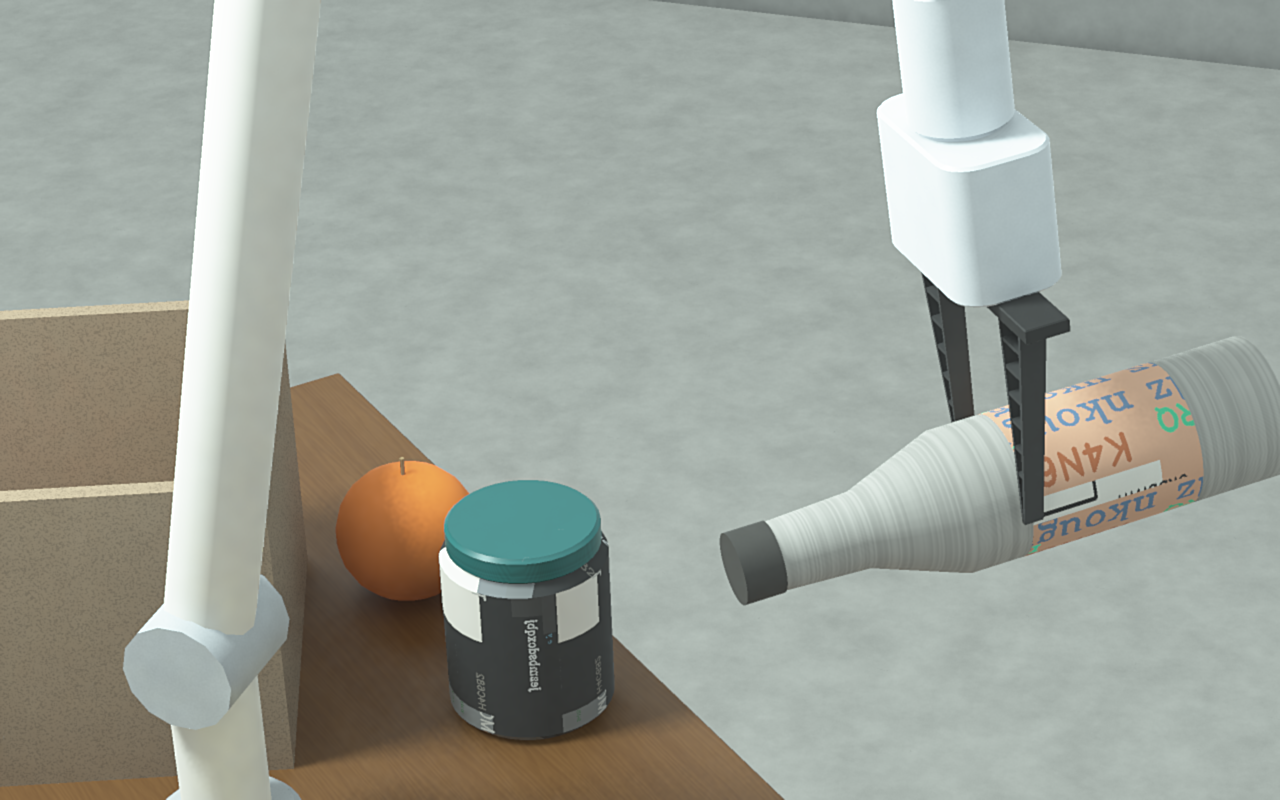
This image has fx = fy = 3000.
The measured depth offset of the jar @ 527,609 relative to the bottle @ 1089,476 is 0.32 meters.
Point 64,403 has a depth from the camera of 1.64 meters.
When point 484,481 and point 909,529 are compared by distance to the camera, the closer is point 909,529.
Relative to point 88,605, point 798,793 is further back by 1.49 meters.
